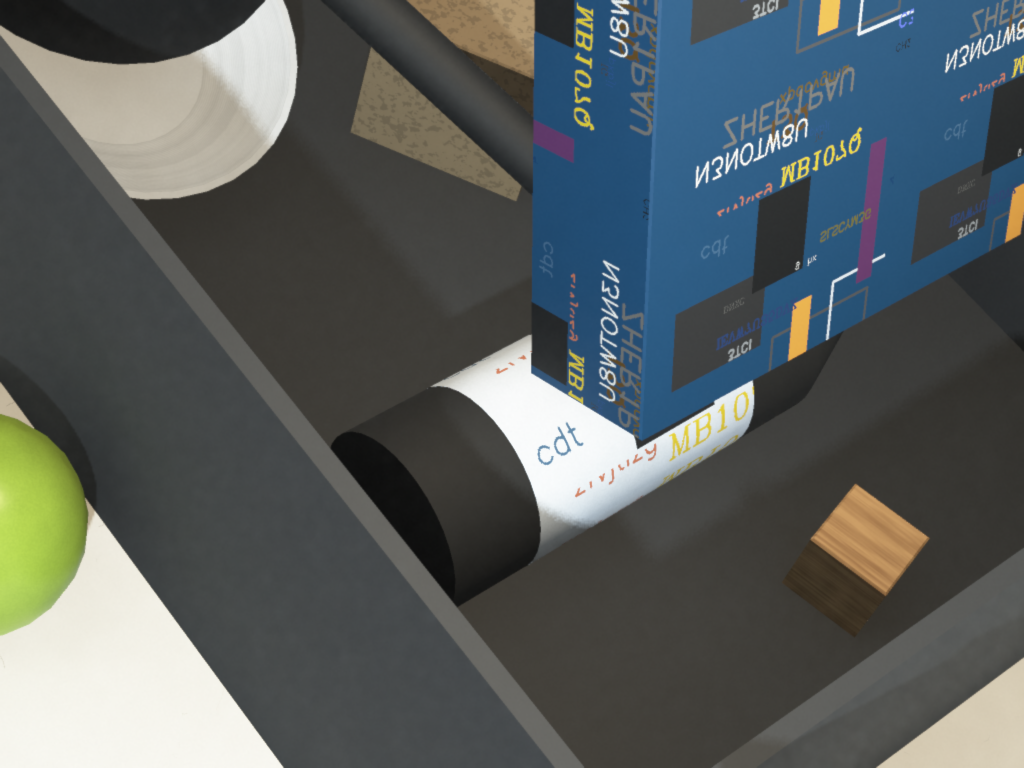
The distance from the camera to the cube located at (854, 560) is 79.9 centimetres.
Looking at the surface at (285, 690) and the surface at (884, 641), the camera sits closer to the surface at (285, 690).
Measured from the camera, the surface at (570, 643) is 79.2 centimetres away.
Of the surface at (355, 667) and the surface at (233, 3), the lower depth value goes to the surface at (355, 667).
Measured in 3D, the distance from the cube located at (854, 560) to the surface at (2, 214) is 34.2 centimetres.
Measured point to point, the surface at (884, 641) and the surface at (233, 3) are 35.5 centimetres apart.
The z-distance from the camera to the surface at (2, 214) is 72.7 centimetres.
